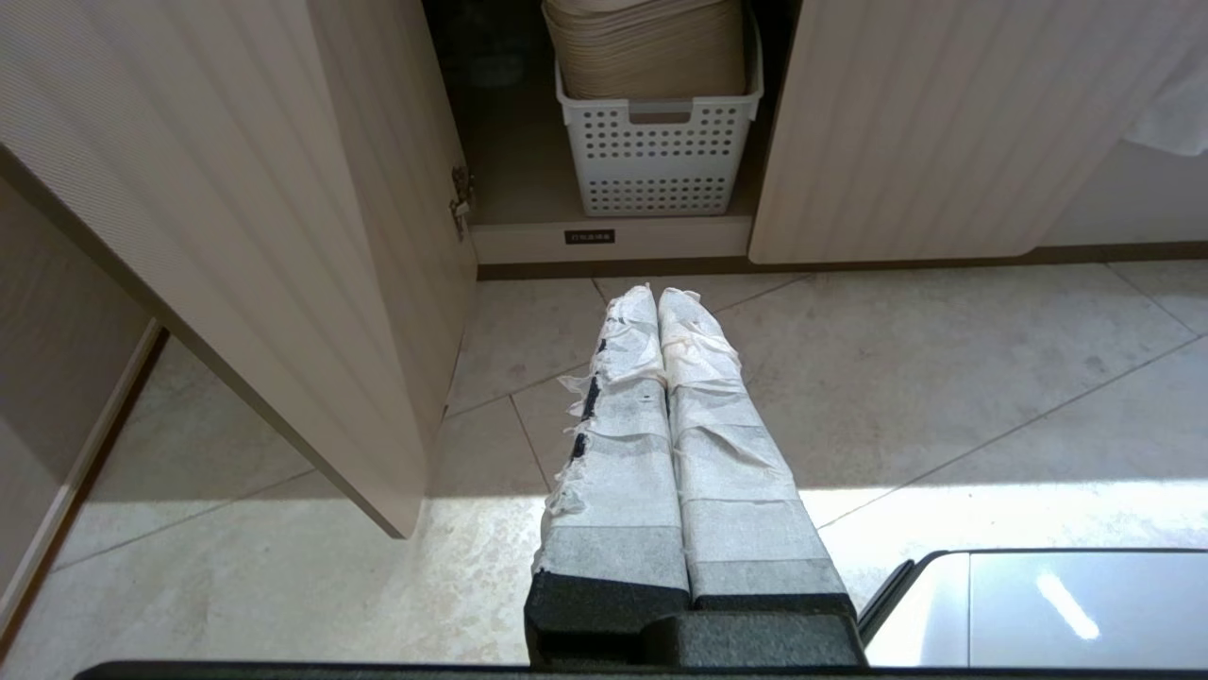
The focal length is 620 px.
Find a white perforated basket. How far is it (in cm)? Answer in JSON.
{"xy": [656, 166], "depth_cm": 83.4}
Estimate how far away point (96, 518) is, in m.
0.761
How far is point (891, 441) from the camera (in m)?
0.775
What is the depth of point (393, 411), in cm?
62.8
